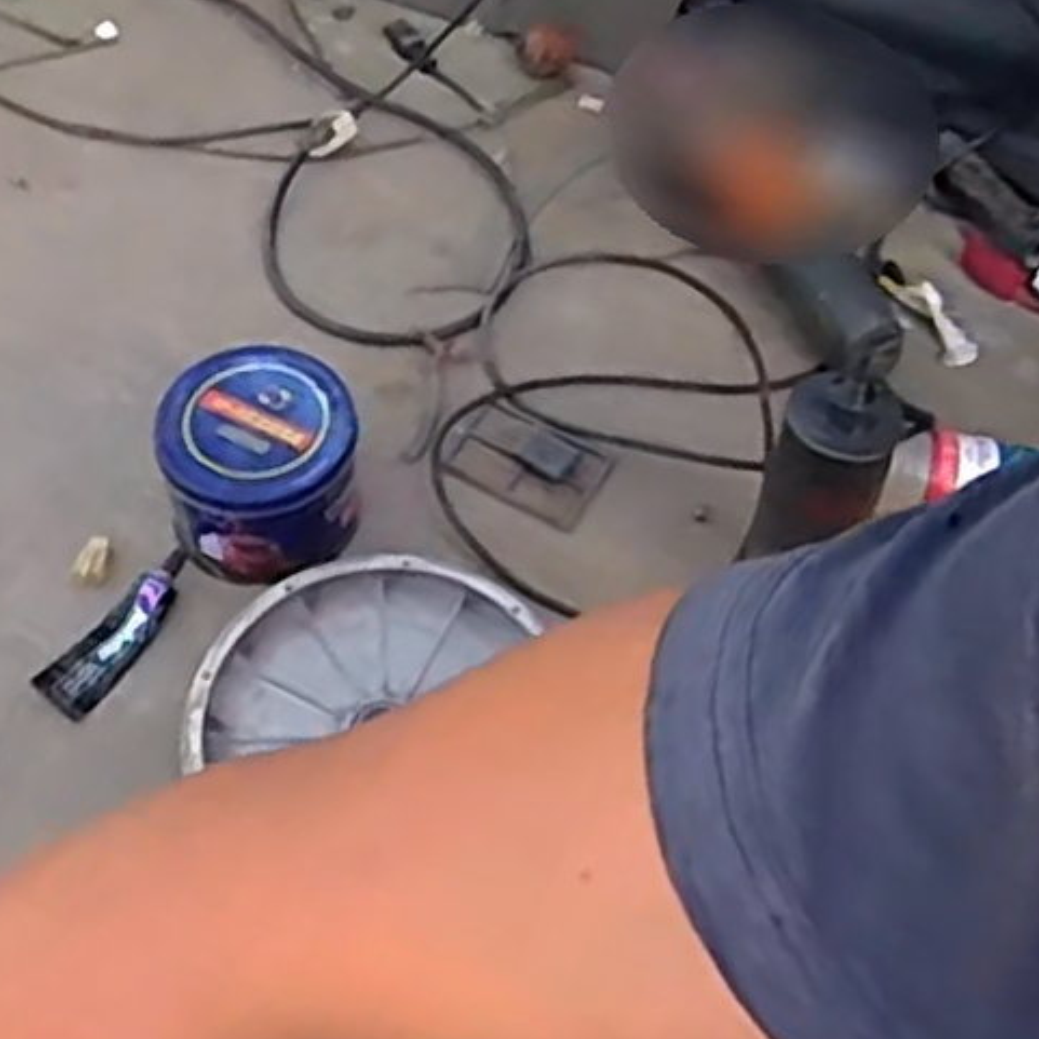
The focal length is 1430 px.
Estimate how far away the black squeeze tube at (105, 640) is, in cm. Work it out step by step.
Edges: (38, 693), (185, 555)
Actual span ≈ 12.2 cm
Span in pixels = sqrt((185 - 38)^2 + (693 - 555)^2) = 202 px
Depth = focal length * actual span / span in pixels = 1430 * 12.2 / 202 = 86.4 cm
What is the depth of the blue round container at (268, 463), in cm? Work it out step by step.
Edges: (255, 344), (255, 584)
Actual span ≈ 15.0 cm
Span in pixels = 584 - 344 = 240 px
Depth = focal length * actual span / span in pixels = 1430 * 15.0 / 240 = 89.4 cm
